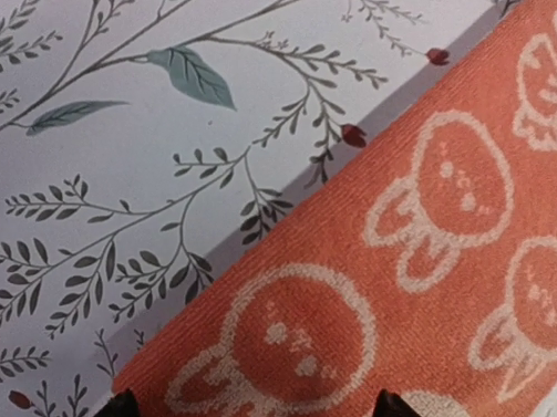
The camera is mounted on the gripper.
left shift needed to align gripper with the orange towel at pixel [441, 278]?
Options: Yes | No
No
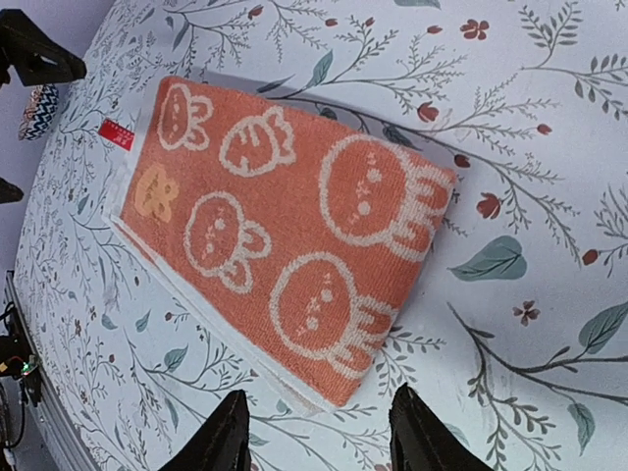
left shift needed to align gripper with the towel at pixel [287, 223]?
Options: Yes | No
Yes
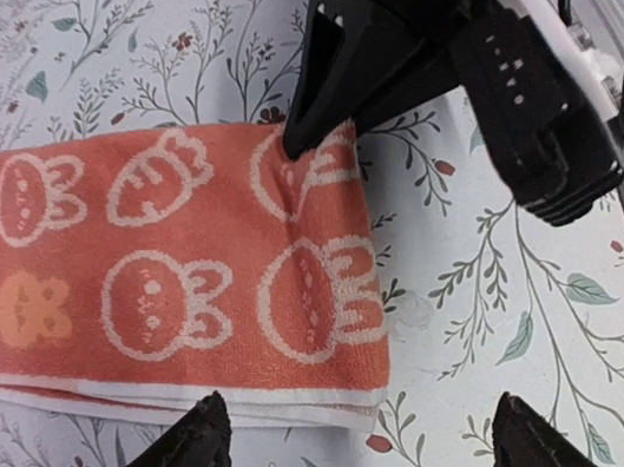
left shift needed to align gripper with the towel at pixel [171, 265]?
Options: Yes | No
Yes
